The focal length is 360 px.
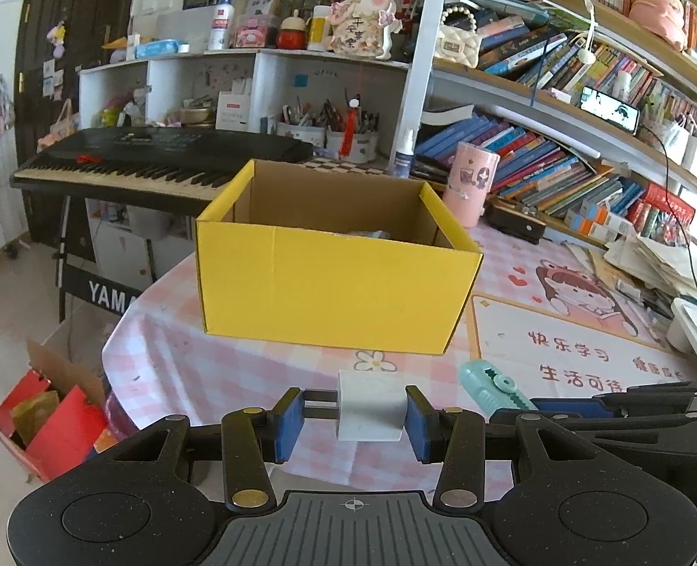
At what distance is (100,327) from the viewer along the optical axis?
3.542ft

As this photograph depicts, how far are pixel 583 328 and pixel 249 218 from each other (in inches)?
19.82

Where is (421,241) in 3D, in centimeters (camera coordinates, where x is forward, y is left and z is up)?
(43.8, -9.0, 5.3)

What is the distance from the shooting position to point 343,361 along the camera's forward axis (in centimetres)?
31.7

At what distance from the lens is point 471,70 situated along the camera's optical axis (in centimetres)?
62.8

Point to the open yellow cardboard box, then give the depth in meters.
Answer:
(330,285), 0.291 meters

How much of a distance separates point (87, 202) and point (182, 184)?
0.883 metres

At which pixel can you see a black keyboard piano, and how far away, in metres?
(154, 159), 0.702 metres

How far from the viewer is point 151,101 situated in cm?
88.1

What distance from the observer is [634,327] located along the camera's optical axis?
0.470 meters

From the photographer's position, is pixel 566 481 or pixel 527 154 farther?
pixel 527 154

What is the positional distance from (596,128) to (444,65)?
0.386 m

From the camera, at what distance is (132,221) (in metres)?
1.075

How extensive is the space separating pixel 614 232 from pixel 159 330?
3.167 feet

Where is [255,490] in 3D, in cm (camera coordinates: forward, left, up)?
(6.0, 1.9, -4.1)

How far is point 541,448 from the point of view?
0.070 m

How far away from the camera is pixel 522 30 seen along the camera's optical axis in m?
0.584

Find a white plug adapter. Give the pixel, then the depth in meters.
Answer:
[371, 412], 0.129 meters

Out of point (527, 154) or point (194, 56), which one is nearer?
point (527, 154)

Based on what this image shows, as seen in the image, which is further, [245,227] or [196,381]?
[196,381]

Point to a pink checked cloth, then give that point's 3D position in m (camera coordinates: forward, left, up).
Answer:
[173,376], at (0.374, 0.208, -0.107)
